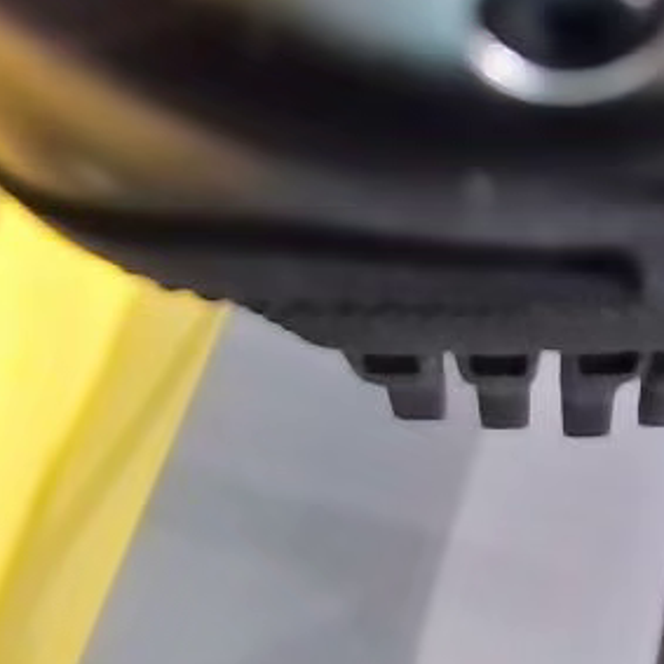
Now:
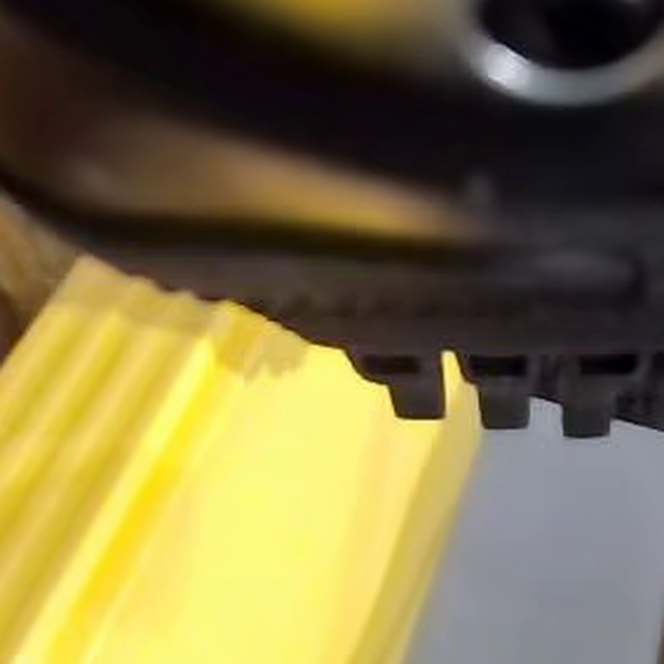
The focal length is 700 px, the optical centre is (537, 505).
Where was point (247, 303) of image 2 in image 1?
on the gripper
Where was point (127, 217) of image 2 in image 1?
on the gripper
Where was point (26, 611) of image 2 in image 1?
out of view
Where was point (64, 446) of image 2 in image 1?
out of view
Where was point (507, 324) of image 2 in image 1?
on the gripper
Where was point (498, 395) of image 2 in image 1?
on the gripper
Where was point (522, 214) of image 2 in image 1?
on the gripper
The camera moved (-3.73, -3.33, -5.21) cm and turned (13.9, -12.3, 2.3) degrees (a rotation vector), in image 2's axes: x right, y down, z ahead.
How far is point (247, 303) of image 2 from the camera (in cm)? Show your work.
Same point in image 1: it moves with the camera, so can't triangulate
Depth ≈ 6.1 cm
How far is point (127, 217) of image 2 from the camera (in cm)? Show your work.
Same point in image 1: it moves with the camera, so can't triangulate
Depth ≈ 5.0 cm
